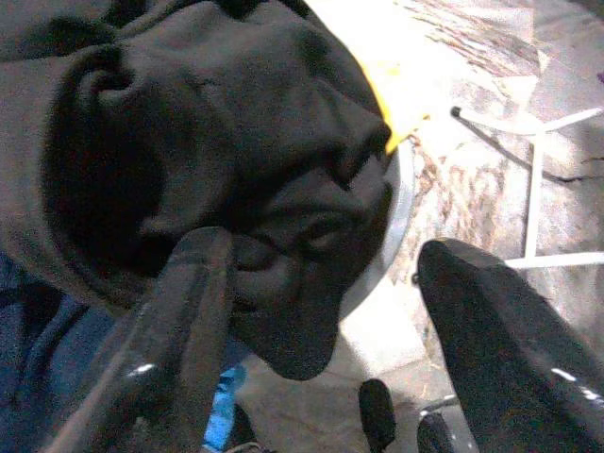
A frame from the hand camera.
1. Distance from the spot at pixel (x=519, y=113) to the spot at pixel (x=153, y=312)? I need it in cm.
approximately 126.1 cm
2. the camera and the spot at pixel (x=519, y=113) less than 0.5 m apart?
no
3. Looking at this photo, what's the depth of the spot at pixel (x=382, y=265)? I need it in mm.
approximately 284 mm
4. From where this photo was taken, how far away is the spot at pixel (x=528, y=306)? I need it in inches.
approximately 2.5 in
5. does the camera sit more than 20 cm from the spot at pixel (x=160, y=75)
no
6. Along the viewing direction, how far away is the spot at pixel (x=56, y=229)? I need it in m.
approximately 0.082 m
